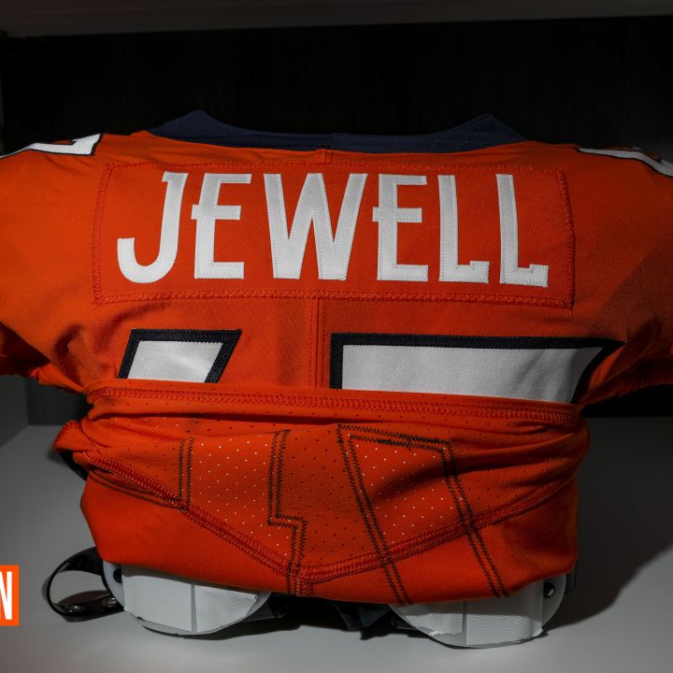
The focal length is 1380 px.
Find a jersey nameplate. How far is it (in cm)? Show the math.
Pixel: (334, 231)
Opposite edges: (96, 231), (570, 235)
Span in the image = sqrt((570 - 96)^2 + (235 - 231)^2) = 474 px
Real span: about 31.0 cm
Distance from the camera = focal length * real span / span in the image = 1380 * 31.0 / 474 = 90.3 cm
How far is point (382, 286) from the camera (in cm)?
88.8
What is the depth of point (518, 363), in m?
0.890
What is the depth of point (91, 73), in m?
1.407
